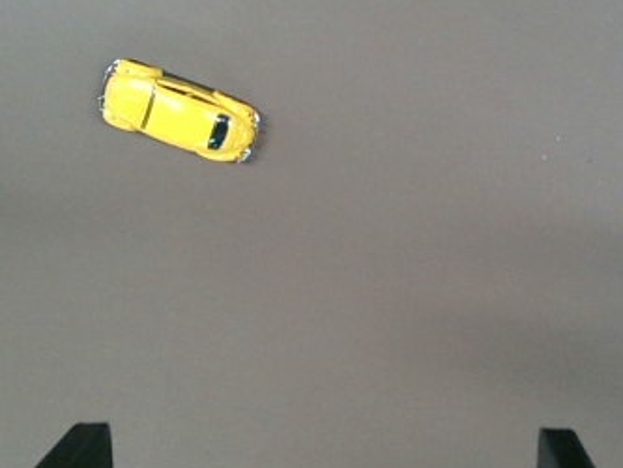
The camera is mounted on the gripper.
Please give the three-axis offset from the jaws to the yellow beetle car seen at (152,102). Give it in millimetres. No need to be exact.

Estimate: 139 millimetres to the left, 75 millimetres up and 338 millimetres forward.

